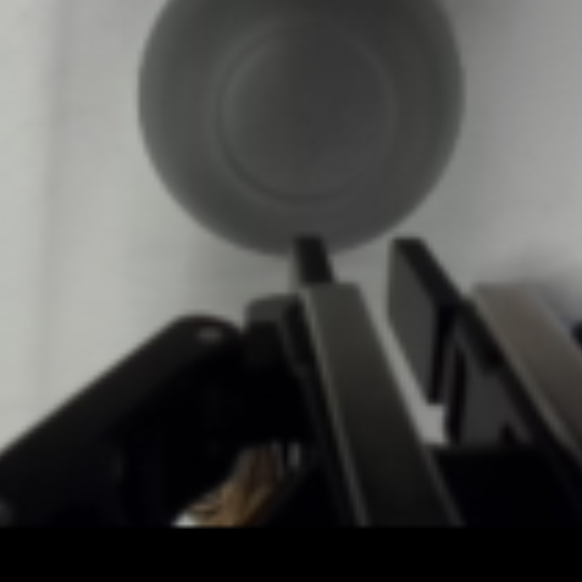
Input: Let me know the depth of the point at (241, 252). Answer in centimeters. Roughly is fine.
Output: It's about 39 centimeters away.
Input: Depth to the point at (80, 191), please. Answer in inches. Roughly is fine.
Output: That's 14 inches.
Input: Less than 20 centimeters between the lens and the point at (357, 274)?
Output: No.
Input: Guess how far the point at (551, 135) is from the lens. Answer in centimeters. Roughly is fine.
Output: Somewhere near 37 centimeters.
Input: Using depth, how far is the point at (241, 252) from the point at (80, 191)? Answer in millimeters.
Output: It comes to 98 millimeters.
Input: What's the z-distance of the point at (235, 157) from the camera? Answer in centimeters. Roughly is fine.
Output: 30 centimeters or so.
